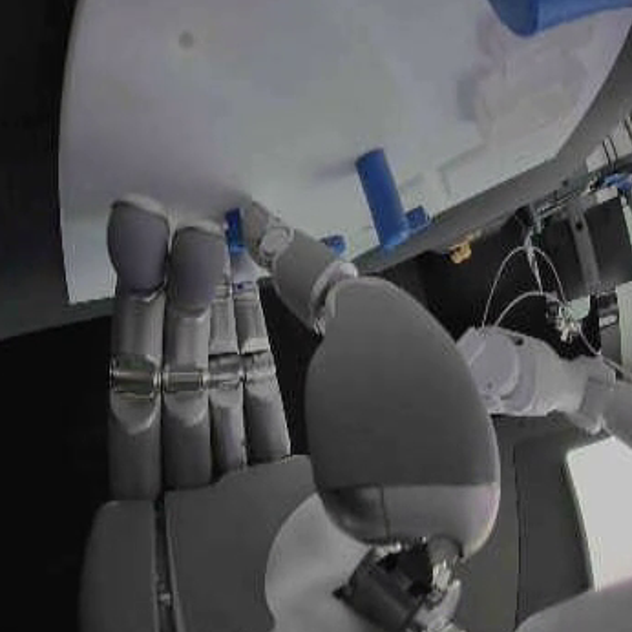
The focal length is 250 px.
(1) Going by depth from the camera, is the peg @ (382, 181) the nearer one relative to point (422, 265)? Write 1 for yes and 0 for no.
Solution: 1
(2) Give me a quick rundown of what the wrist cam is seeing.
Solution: A grey robot hand with jointed fingers reaches up to the edge of a pale, smooth panel with blue pieces on it. Another light-coloured robotic part is off to the right, with cables and dark equipment behind it. The rest of the background is mostly dark.
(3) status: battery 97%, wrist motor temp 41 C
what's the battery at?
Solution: 97%
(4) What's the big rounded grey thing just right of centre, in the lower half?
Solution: It's the base segment of the robot hand's thumb.
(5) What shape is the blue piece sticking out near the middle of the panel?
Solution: Roughly a cylinder
